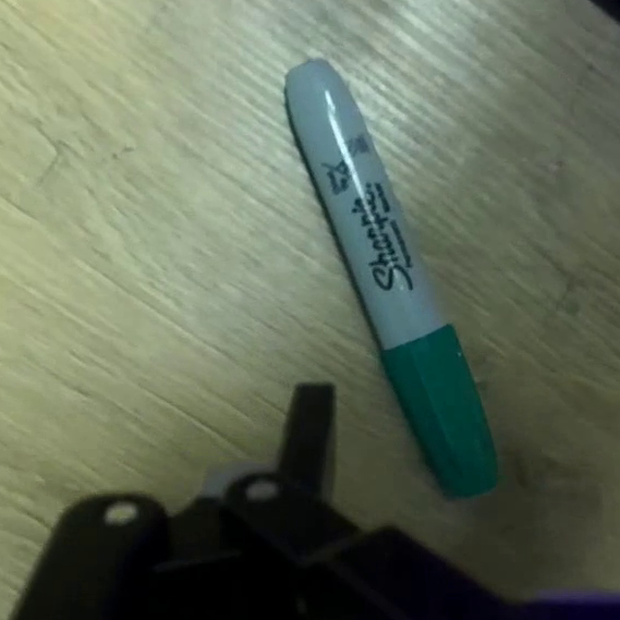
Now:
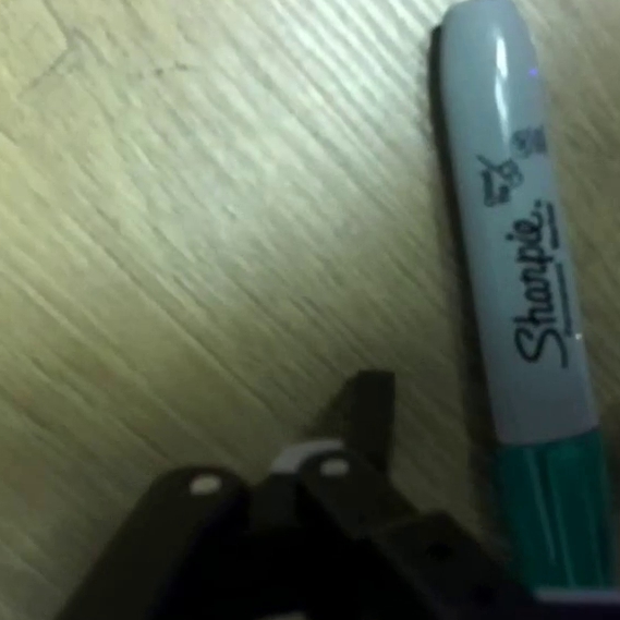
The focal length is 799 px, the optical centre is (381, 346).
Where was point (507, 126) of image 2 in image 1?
[340, 141]
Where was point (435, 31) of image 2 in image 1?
[285, 89]
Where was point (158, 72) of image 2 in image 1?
[114, 156]
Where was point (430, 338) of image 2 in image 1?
[328, 290]
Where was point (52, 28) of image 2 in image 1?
[46, 144]
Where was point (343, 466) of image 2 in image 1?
on the gripper
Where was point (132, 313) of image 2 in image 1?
[127, 311]
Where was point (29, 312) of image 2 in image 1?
[64, 323]
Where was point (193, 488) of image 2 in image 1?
on the gripper
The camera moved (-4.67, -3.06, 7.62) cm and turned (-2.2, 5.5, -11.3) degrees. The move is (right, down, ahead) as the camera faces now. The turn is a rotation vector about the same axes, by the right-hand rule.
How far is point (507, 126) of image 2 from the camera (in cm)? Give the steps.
Same point in image 1: (340, 141)
Lens distortion: small
Corrected for the turn = (340, 141) rotated by (2.2, -5.5, 11.3) degrees = (307, 95)
Shift in x = 307 - 507 = -200 px
Pixels from centre = 307 - 381 = -74 px
Depth = (focal length · move right - pixels from centre · move ahead) / shift = (799 · (-4.67) - (-74) · 7.62) / (-200) = (-3731.33 - (-563.88)) / (-200) = -3167.45 / (-200) = 15.8 cm
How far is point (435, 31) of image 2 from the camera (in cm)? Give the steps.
Same point in image 1: (285, 89)
Lens distortion: small
Corrected for the turn = (285, 89) rotated by (2.2, -5.5, 11.3) degrees = (262, 29)
Shift in x = 262 - 435 = -173 px
Pixels from centre = 262 - 381 = -119 px
Depth = (focal length · move right - pixels from centre · move ahead) / shift = (799 · (-4.67) - (-119) · 7.62) / (-173) = (-3731.33 - (-906.78)) / (-173) = -2824.55 / (-173) = 16.3 cm
